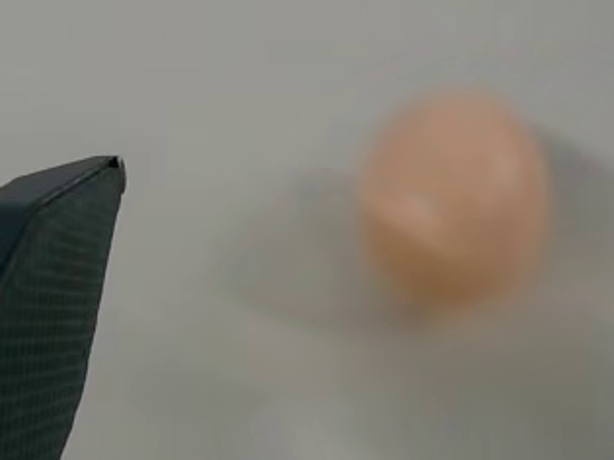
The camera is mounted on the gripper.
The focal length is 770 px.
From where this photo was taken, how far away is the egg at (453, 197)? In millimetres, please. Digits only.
150

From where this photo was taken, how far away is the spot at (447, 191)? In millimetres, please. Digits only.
150

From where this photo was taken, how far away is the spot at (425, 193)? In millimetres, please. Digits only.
151

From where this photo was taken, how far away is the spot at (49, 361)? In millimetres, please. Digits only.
79

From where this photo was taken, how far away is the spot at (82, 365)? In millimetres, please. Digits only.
90

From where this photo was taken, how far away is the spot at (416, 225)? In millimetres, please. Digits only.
150

